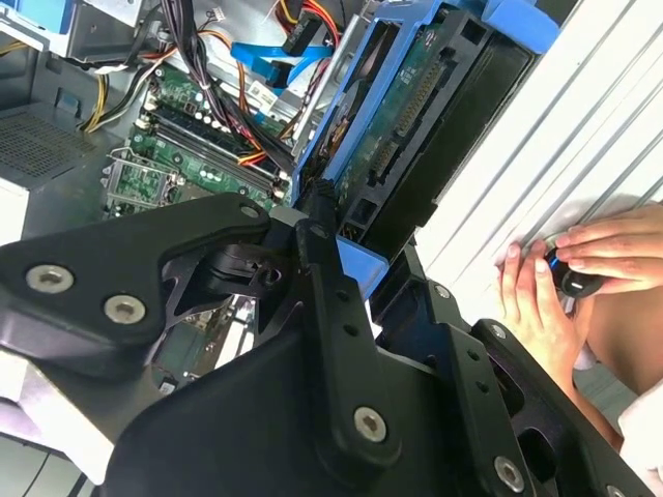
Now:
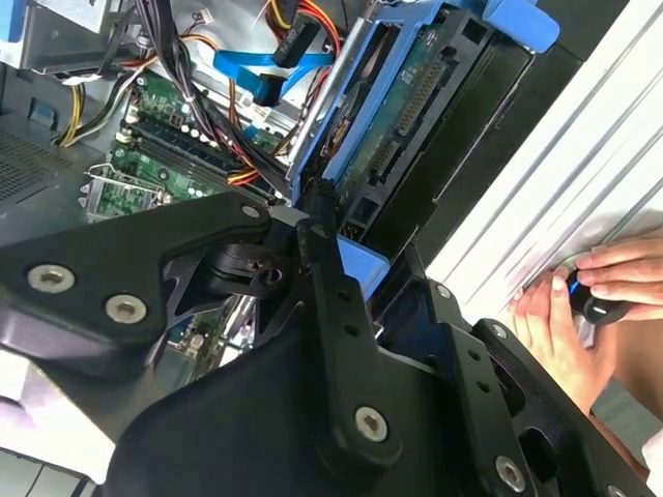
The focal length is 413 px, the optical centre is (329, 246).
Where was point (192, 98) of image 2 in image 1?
[207, 86]
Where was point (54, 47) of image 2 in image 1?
[93, 39]
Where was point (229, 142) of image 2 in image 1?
[239, 126]
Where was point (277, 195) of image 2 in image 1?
[281, 176]
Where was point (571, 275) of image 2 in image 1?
[550, 253]
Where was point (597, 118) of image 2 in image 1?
[571, 108]
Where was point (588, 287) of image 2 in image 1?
[566, 262]
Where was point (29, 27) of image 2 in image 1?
[75, 21]
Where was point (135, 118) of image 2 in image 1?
[153, 106]
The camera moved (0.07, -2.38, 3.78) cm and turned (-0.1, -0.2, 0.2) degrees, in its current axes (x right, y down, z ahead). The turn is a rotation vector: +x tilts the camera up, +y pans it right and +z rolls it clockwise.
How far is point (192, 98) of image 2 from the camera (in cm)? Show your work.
Match in image 1: (207, 86)
Lens distortion: small
Corrected for the turn = (207, 86) rotated by (0.1, 0.2, -0.2) degrees = (208, 86)
Parallax in x = 208 - 192 = 16 px
Pixels from centre = 208 - 329 = -121 px
Depth = (focal length · move right - pixels from centre · move ahead) / parallax = (413 · 0.07 - (-121) · 3.78) / 16 = (28.91 - (-457.38)) / 16 = 486.29 / 16 = 30.4 cm
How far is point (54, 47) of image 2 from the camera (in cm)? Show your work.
Match in image 1: (93, 39)
Lens distortion: small
Corrected for the turn = (93, 39) rotated by (0.1, 0.2, -0.2) degrees = (94, 39)
Parallax in x = 94 - 54 = 40 px
Pixels from centre = 94 - 329 = -235 px
Depth = (focal length · move right - pixels from centre · move ahead) / parallax = (413 · 0.07 - (-235) · 3.78) / 40 = (28.91 - (-888.3)) / 40 = 917.21 / 40 = 22.9 cm
